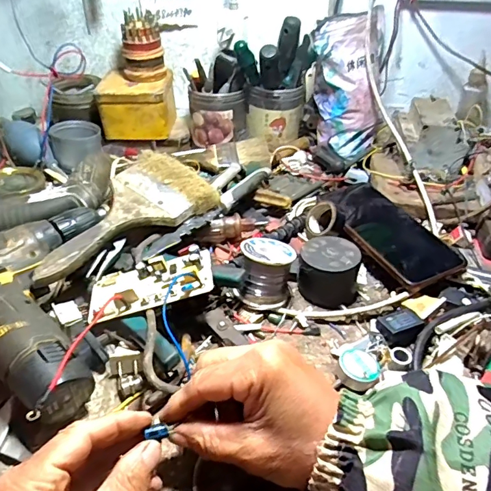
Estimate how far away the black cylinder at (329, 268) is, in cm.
43.9
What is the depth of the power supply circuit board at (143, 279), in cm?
38.8
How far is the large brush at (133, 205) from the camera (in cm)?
45.2
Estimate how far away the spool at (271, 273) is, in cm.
42.8
